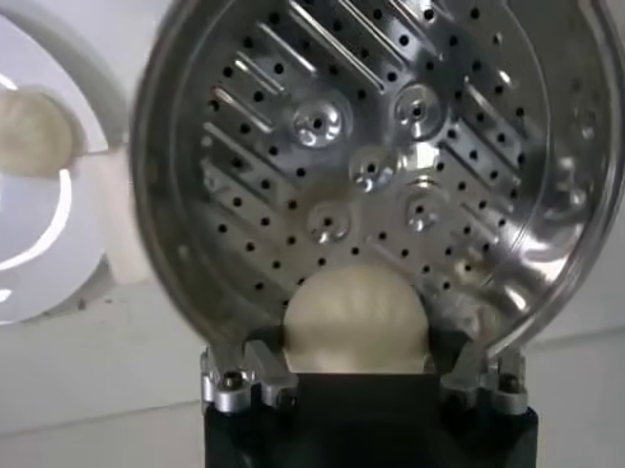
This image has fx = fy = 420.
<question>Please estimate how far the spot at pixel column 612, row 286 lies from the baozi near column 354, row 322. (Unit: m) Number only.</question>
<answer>0.499</answer>
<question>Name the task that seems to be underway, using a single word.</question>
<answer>Transferring</answer>
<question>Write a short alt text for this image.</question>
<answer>A robot gripper holds a pale bun over a perforated metal steamer, with another bun on a white plate nearby.</answer>
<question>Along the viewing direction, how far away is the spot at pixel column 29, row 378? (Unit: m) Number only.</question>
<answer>0.497</answer>
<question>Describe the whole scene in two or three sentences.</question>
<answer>A dark gripper with metal-jointed fingers holds a round, pale bun at the bottom of the view, over a shiny metal steamer pan full of small holes. To the left, a similar bun sits on a white plate. Everything rests on a light-coloured surface.</answer>
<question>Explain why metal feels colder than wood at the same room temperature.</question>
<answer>Metal conducts heat away from your skin faster than wood does, so it feels colder.</answer>
